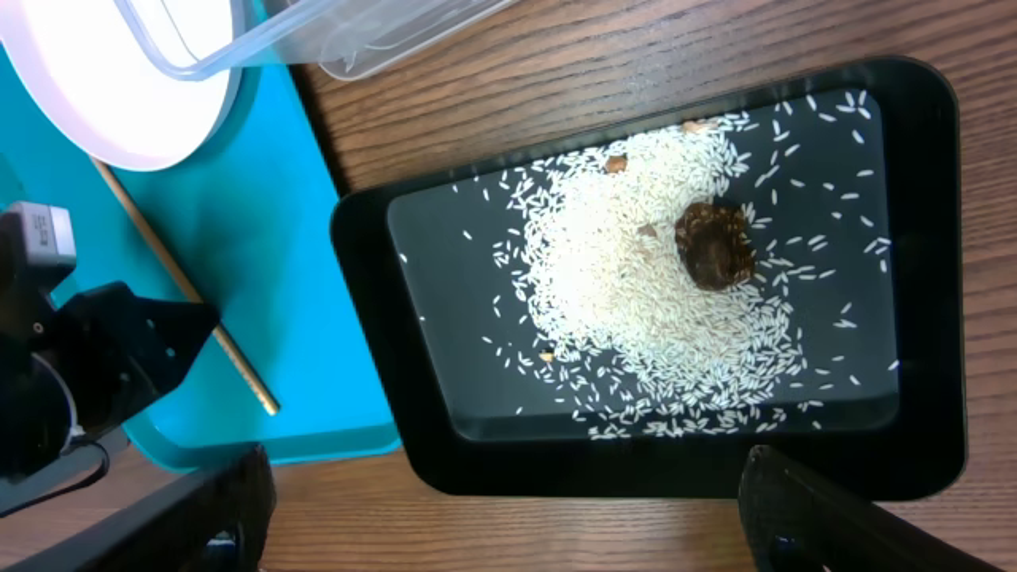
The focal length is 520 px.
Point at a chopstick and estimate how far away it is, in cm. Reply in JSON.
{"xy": [231, 348], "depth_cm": 38.1}
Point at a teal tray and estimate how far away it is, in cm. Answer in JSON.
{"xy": [239, 207], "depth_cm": 34.0}
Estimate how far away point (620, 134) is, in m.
0.248
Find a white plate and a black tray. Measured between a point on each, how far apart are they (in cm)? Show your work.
White plate: at (135, 116), depth ≈ 33.5 cm
Black tray: at (482, 452), depth ≈ 33.3 cm
Gap in the image plane ≈ 31.6 cm
Depth gap = 33.5 - 33.3 = 0.2 cm
Straight-line distance = √(gap in the image plane² + depth gap²) = √(31.6² + 0.2²) = 31.6 cm
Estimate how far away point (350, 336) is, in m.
0.345
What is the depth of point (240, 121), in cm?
31.7
